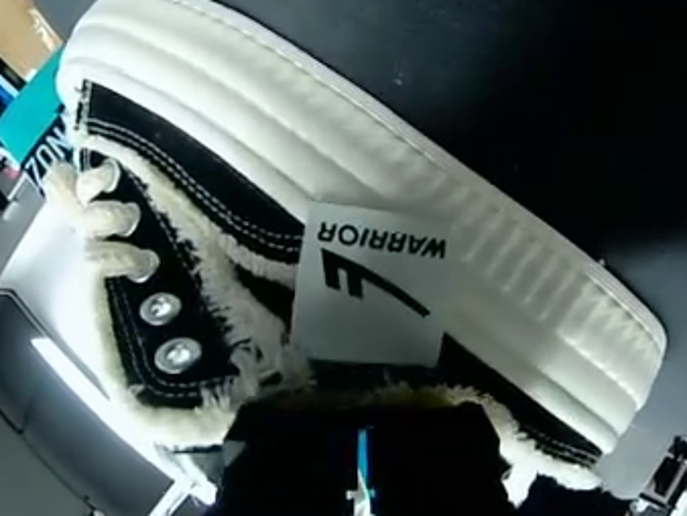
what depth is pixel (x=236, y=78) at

0.098 meters

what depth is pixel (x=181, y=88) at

0.100 meters

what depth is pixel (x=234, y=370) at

0.103 meters

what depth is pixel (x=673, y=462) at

2.324 meters

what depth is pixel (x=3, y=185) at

2.469 meters

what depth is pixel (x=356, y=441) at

0.080 meters

